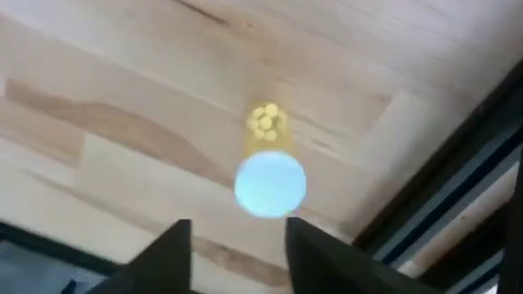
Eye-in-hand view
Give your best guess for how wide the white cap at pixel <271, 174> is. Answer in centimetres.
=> ~2.7 centimetres
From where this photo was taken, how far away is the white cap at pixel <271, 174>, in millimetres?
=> ~135 millimetres
